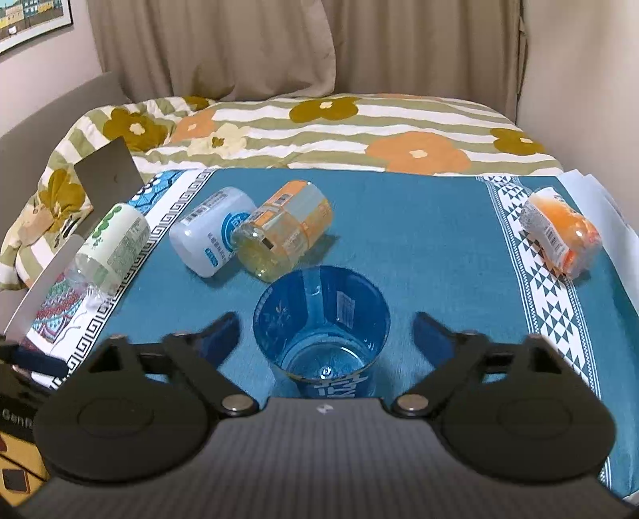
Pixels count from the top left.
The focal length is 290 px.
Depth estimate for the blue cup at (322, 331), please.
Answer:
approximately 0.192 metres
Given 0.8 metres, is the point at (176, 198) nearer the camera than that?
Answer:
yes
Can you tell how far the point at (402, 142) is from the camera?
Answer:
approximately 0.836 metres
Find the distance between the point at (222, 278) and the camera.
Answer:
approximately 0.275 metres
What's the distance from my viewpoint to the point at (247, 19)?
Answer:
approximately 1.060 metres
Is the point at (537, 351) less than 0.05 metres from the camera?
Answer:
no
